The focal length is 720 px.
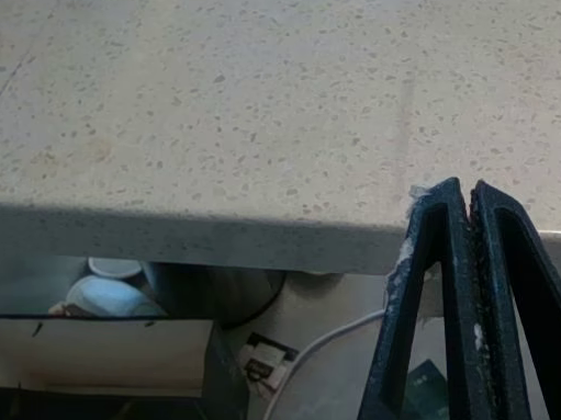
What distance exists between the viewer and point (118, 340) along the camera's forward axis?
0.970 metres

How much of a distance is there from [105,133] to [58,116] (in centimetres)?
2.5

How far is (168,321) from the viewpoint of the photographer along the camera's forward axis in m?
0.959

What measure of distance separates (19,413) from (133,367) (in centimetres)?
19.2

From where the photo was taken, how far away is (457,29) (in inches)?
13.40

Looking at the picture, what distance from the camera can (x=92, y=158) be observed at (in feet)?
1.050

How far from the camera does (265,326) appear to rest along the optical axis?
1.245 m

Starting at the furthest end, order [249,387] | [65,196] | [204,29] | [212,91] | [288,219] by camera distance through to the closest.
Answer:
[249,387]
[204,29]
[212,91]
[65,196]
[288,219]

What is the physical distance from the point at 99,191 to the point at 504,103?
17.7cm

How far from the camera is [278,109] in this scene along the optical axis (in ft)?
1.060

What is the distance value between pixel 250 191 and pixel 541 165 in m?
0.121

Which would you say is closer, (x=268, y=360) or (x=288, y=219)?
(x=288, y=219)

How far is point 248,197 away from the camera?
0.976 ft

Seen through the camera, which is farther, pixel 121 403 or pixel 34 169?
pixel 121 403

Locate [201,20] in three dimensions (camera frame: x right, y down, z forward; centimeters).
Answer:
(-3.7, -9.2, 36.3)

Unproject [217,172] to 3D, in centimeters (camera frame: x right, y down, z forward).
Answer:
(-2.5, -1.5, 30.7)

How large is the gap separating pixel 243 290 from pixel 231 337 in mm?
102

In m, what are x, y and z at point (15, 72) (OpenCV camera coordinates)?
(-0.119, -0.063, 0.356)

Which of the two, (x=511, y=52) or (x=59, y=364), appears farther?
(x=59, y=364)

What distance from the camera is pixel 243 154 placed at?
1.020 ft

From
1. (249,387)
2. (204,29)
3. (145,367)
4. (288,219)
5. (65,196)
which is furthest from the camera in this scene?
(249,387)

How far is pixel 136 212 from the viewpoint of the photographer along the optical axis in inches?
11.94

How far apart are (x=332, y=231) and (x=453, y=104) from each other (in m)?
0.083
